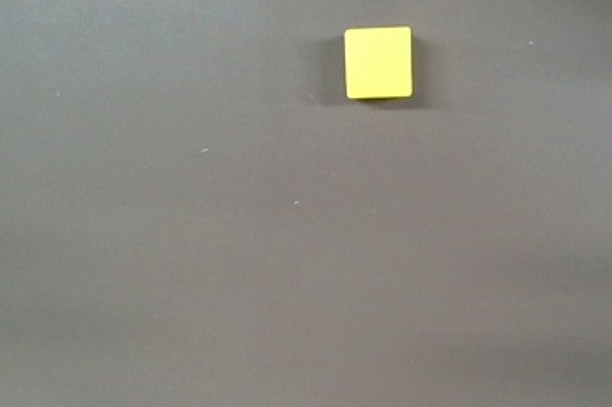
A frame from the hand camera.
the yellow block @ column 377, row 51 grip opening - 4.9 cm.
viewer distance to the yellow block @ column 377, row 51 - 46.9 cm.
